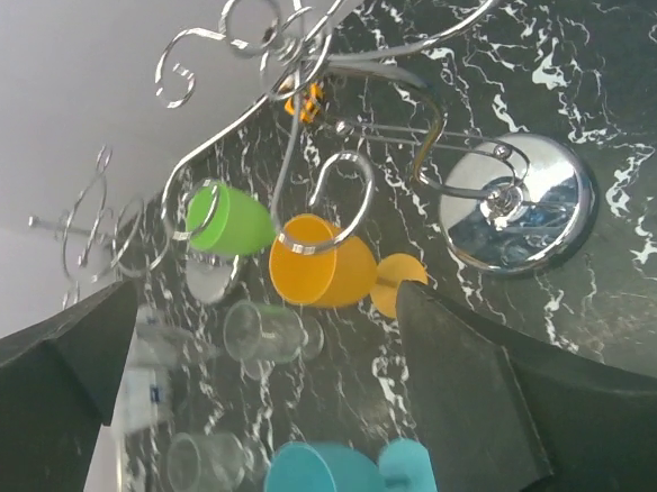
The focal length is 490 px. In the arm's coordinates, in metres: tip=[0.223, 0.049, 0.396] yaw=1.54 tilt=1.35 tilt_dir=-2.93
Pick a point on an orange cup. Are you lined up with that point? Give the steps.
Orange cup: at (315, 287)
Where the gripper would land if it went straight down: (605, 363)
Gap right in the image ≈ -0.188 m
Gap up in the image ≈ 0.078 m
Image right, in the arm's axes = (cos(yaw), sin(yaw)) = (cos(1.54), sin(1.54)) = (0.031, 1.000)
Image up, in the arm's axes = (-sin(yaw), cos(yaw)) = (-1.000, 0.031)
Move = gap right × image right + gap up × image up = -0.188 × (0.031, 1.000) + 0.078 × (-1.000, 0.031) = (-0.084, -0.186) m
Goal = tip + move = (0.223, 0.049) + (-0.084, -0.186) = (0.139, -0.137) m
Length of the move = √((-0.084)² + (-0.186)²) = 0.204 m
Lined up (within 0.02 m)? 0.204 ≥ 0.02, so no
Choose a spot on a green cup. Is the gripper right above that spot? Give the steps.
Green cup: at (240, 233)
Where the gripper would land if it went straight down: (605, 363)
Gap right in the image ≈ -0.296 m
Gap up in the image ≈ 0.162 m
Image right, in the arm's axes = (cos(yaw), sin(yaw)) = (cos(1.54), sin(1.54)) = (0.031, 1.000)
Image up, in the arm's axes = (-sin(yaw), cos(yaw)) = (-1.000, 0.031)
Move = gap right × image right + gap up × image up = -0.296 × (0.031, 1.000) + 0.162 × (-1.000, 0.031) = (-0.171, -0.291) m
Goal = tip + move = (0.223, 0.049) + (-0.171, -0.291) = (0.052, -0.242) m
Length of the move = √((-0.171)² + (-0.291)²) = 0.338 m
Lined up (within 0.02 m)? 0.338 ≥ 0.02, so no
